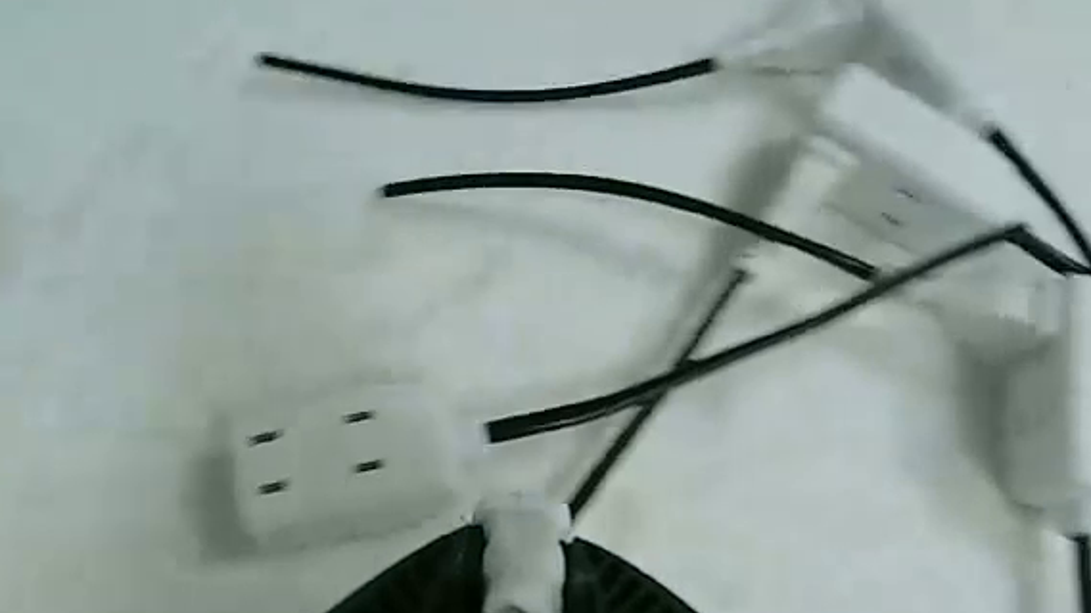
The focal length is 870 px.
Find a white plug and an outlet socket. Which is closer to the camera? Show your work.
White plug: at (520, 539), depth ≈ 13.4 cm
Outlet socket: at (338, 466), depth ≈ 20.8 cm
Comparison: 13.4 < 20.8
Answer: white plug
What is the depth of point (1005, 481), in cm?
21.1
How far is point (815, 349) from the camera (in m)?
0.222
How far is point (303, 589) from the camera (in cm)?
20.1
